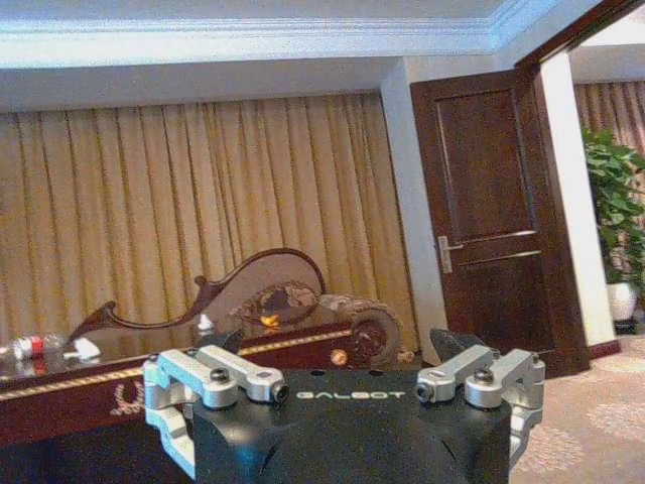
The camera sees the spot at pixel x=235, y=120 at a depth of 324 centimeters.
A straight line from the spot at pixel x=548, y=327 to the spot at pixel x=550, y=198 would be 83 centimeters long.
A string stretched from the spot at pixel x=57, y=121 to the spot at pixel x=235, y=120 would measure 131 centimeters.
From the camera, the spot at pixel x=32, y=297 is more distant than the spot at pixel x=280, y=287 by 42 centimeters.
